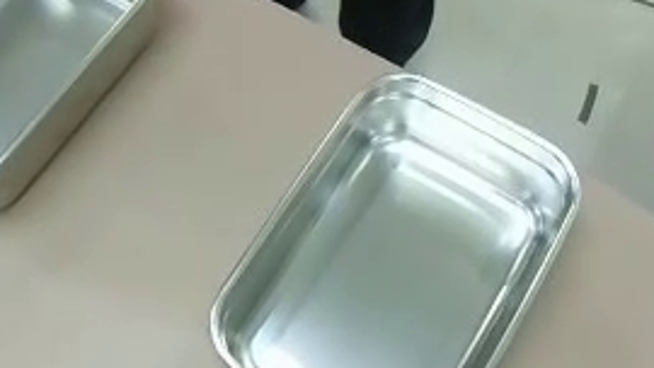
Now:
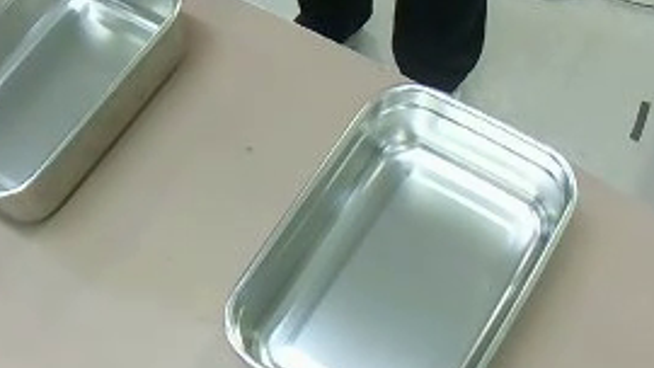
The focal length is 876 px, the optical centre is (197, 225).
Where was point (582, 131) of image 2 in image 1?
[532, 113]
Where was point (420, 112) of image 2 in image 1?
[413, 102]
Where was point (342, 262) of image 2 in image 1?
[328, 260]
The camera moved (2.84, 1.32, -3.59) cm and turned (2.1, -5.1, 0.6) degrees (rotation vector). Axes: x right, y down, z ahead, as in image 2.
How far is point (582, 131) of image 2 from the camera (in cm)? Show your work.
Match in image 1: (532, 113)
Lens distortion: too large to triangulate
Estimated depth ≈ 141.3 cm
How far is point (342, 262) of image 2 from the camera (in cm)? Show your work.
Match in image 1: (328, 260)
Lens distortion: small
Corrected for the turn = (328, 260) rotated by (-2.1, 5.1, -0.6) degrees = (410, 291)
Disparity in x = 410 - 342 = 68 px
Pixels from centre = 410 - 197 = 213 px
Depth = (focal length × move right - pixels from centre × move ahead) / disparity = (876 × 2.84 - 213 × (-3.59)) / 68 = (2487.84 - (-764.67)) / 68 = 3252.51 / 68 = 47.8 cm
